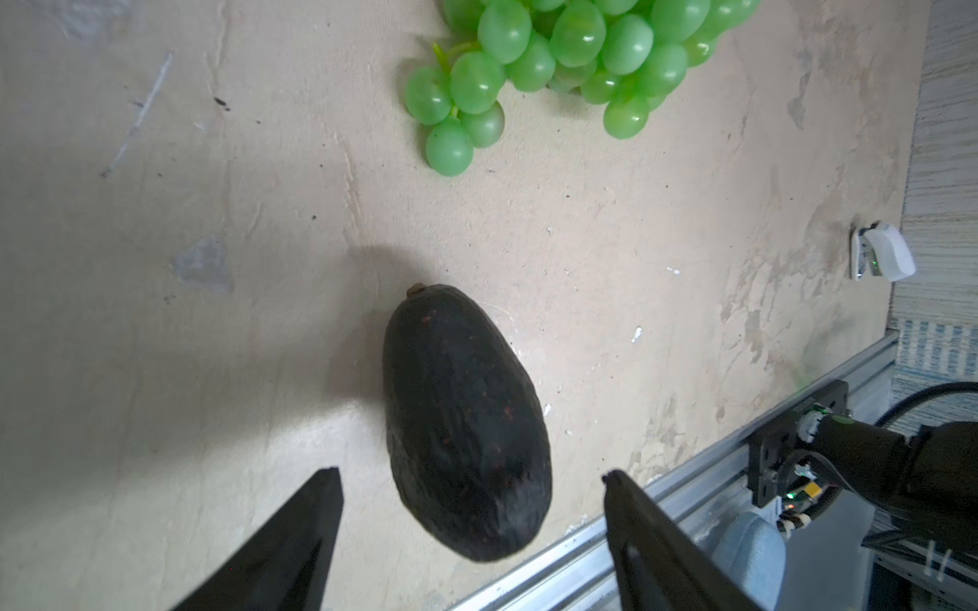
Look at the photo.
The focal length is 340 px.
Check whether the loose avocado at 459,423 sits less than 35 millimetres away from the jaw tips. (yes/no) Yes
